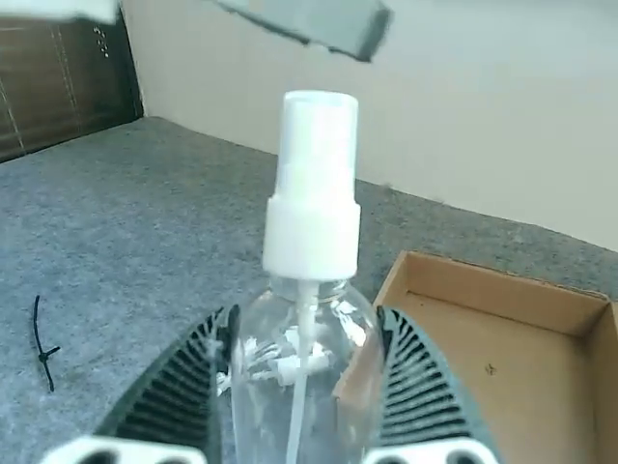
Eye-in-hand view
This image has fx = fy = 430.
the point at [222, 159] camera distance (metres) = 0.597
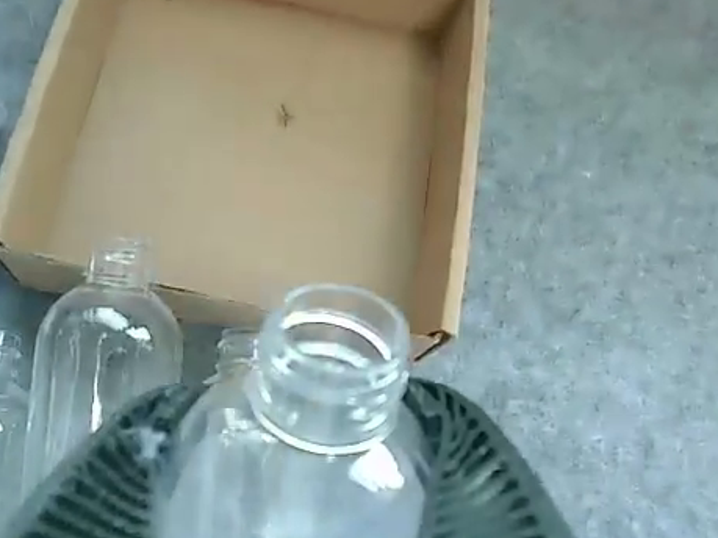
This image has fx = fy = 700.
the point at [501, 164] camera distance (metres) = 0.303
